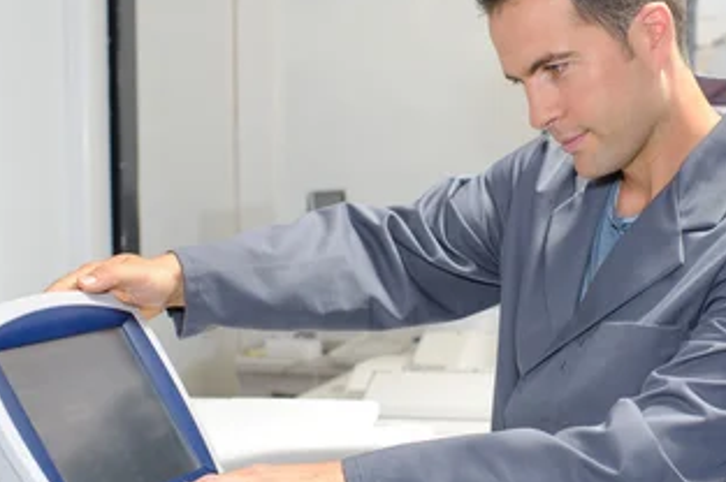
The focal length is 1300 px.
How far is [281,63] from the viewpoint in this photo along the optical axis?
3739 millimetres

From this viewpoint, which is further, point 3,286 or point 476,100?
point 476,100

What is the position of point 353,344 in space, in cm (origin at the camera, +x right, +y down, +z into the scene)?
(-2, 25, 324)

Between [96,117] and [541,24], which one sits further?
[96,117]

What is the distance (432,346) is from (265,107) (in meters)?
1.15

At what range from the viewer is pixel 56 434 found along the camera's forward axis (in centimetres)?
110

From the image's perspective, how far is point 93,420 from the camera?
1154mm

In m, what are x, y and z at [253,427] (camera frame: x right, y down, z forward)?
(-0.13, 0.22, 1.59)

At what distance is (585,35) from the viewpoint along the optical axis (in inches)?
53.8

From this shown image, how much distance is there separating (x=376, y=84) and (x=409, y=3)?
9.6 inches

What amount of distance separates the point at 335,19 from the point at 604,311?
2.46 m

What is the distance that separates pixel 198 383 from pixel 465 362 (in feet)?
2.68

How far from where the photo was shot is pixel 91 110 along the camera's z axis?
8.36ft

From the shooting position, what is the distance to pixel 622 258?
1369 millimetres

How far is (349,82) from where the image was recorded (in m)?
3.70

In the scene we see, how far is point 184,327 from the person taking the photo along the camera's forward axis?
150 cm

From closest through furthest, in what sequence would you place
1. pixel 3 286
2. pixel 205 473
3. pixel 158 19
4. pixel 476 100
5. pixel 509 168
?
pixel 205 473, pixel 509 168, pixel 3 286, pixel 158 19, pixel 476 100

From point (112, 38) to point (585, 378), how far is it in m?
1.60

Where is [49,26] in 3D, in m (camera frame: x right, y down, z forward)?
(-0.57, -0.39, 2.47)

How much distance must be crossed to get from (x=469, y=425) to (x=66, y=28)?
1070mm

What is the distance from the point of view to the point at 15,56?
2.36 metres

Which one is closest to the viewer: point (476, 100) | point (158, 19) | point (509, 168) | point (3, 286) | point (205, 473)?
point (205, 473)

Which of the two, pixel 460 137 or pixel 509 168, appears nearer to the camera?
pixel 509 168
